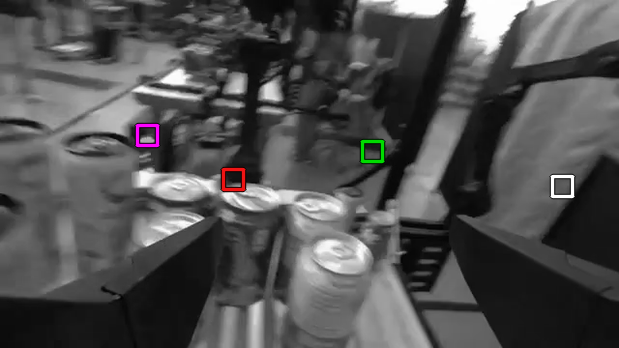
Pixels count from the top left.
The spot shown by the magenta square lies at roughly 2.02 meters from the camera.
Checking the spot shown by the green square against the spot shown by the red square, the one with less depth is the spot shown by the red square.
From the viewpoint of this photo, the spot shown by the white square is 1.88 meters away.
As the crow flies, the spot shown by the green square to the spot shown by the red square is 3.43 meters.
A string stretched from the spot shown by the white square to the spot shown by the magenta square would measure 2.61 meters.
